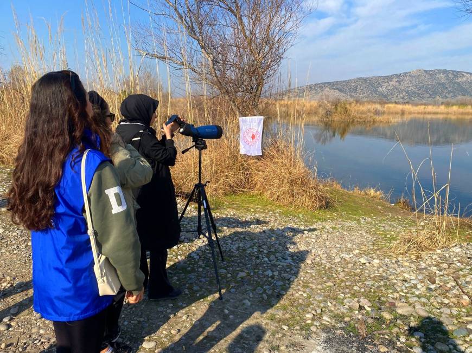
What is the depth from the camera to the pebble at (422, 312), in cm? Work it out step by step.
Edge pixels: (415, 308), (428, 316)
Actual size across the view: about 13.0 cm
Size in pixels = sqrt((428 - 415)^2 + (316 - 308)^2) = 15 px
Focal length: about 320 px
Depth = focal length * actual size / size in pixels = 320 * 13.0 / 15 = 277.3 cm
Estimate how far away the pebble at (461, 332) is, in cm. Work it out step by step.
Edge pixels: (452, 333), (468, 331)
Actual size across the view: about 12.4 cm
Size in pixels = sqrt((468 - 452)^2 + (333 - 331)^2) = 16 px
Depth = focal length * actual size / size in pixels = 320 * 12.4 / 16 = 248.0 cm
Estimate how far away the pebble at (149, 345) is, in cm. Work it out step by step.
Edge pixels: (141, 345), (156, 345)
Actual size across the view: about 10.2 cm
Size in pixels = 156 - 141 = 15 px
Depth = focal length * actual size / size in pixels = 320 * 10.2 / 15 = 217.6 cm
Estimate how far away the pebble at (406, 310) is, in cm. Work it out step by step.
Edge pixels: (397, 312), (413, 308)
Actual size across the view: about 14.7 cm
Size in pixels = sqrt((413 - 397)^2 + (312 - 308)^2) = 16 px
Depth = focal length * actual size / size in pixels = 320 * 14.7 / 16 = 294.0 cm
